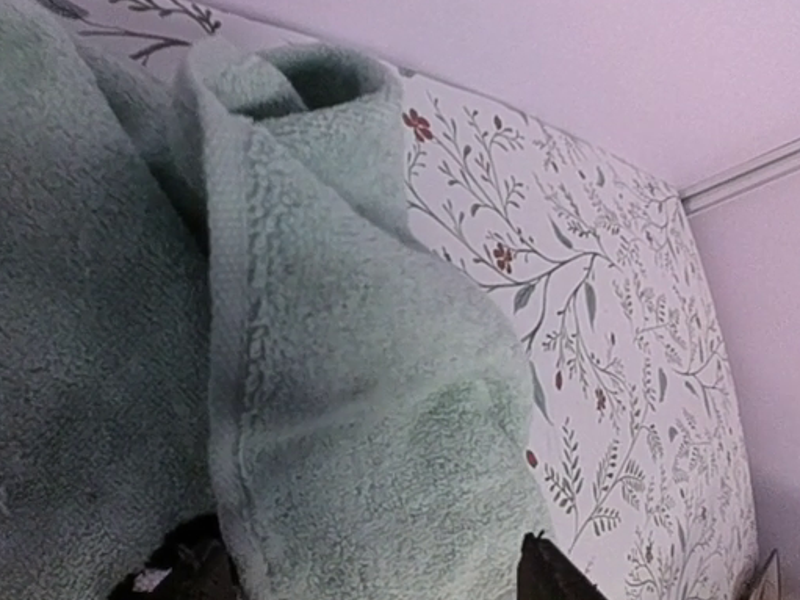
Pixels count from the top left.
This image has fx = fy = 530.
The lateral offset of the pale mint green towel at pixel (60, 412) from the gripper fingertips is 6.9 cm left.
